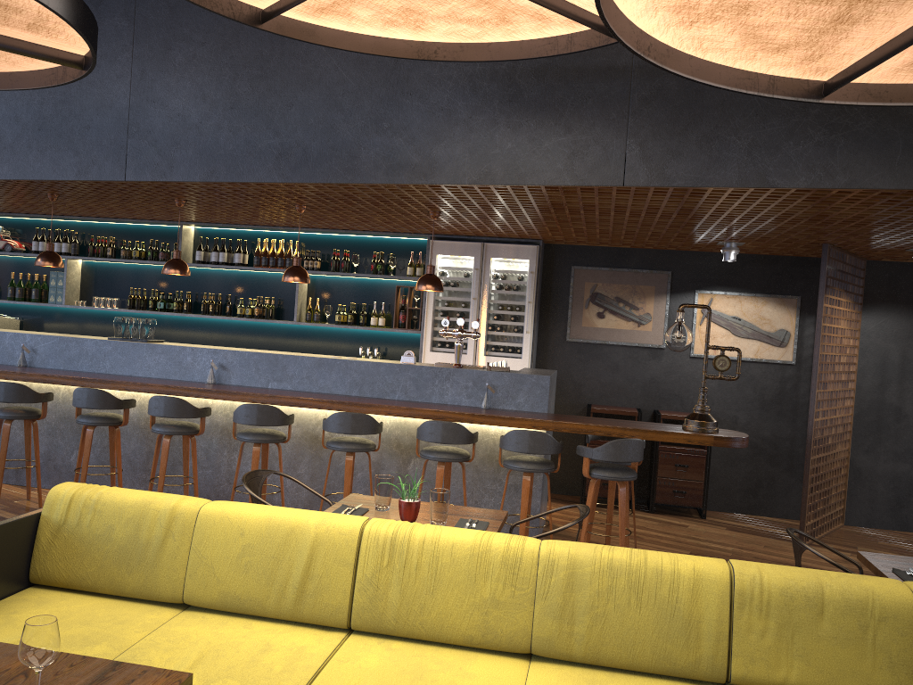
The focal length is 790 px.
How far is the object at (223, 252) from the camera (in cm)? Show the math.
Opposite edges: (222, 237), (222, 264)
Physical span: about 30.5 cm
Span in pixels = 264 - 237 = 27 px
Depth = focal length * physical span / span in pixels = 790 * 30.5 / 27 = 892.4 cm
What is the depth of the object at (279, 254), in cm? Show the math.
Opposite edges: (279, 239), (279, 268)
Physical span: about 32.2 cm
Span in pixels = 268 - 239 = 29 px
Depth = focal length * physical span / span in pixels = 790 * 32.2 / 29 = 877.2 cm
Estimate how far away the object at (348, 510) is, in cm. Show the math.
Opposite edges: (336, 508), (368, 511)
Physical span: about 16.6 cm
Span in pixels = sqrt((368 - 336)^2 + (511 - 508)^2) = 32 px
Depth = focal length * physical span / span in pixels = 790 * 16.6 / 32 = 409.8 cm
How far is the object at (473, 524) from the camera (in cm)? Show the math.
Opposite edges: (456, 522), (488, 526)
Physical span: about 15.8 cm
Span in pixels = sqrt((488 - 456)^2 + (526 - 522)^2) = 32 px
Depth = focal length * physical span / span in pixels = 790 * 15.8 / 32 = 390.1 cm
